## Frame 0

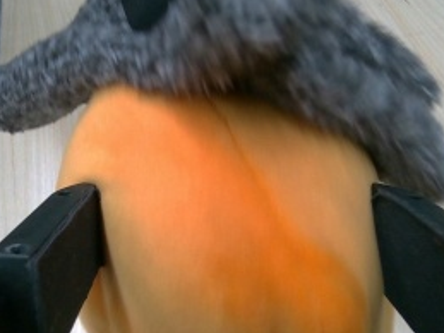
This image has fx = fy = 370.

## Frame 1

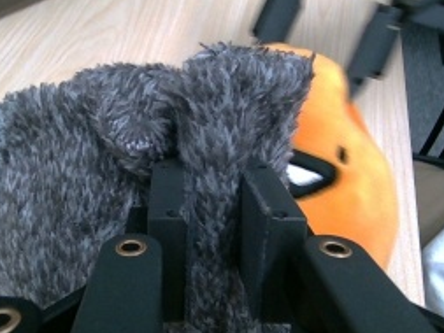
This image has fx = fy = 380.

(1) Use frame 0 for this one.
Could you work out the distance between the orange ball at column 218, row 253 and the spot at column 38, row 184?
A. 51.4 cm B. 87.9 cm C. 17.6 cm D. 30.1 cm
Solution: C
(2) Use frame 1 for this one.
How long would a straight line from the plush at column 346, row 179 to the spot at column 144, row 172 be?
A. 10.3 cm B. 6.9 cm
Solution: B
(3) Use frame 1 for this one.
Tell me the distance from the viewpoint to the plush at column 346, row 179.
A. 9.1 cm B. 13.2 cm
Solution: B
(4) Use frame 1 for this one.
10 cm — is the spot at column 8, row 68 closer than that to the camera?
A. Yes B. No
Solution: B
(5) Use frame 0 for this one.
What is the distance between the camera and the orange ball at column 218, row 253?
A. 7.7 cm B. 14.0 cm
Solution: A
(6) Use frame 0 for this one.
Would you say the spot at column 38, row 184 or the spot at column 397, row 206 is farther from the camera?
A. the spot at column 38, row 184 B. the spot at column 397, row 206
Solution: A
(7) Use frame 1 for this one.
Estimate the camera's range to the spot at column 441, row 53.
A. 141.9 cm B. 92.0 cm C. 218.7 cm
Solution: A
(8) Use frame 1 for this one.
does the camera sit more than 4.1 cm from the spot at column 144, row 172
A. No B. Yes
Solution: B
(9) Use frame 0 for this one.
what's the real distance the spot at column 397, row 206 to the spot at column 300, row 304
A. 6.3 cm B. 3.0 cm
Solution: B
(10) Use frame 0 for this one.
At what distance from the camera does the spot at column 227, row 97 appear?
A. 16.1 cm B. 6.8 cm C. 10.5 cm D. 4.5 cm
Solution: C
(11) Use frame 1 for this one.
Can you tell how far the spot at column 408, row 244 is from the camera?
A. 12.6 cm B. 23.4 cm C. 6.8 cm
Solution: B
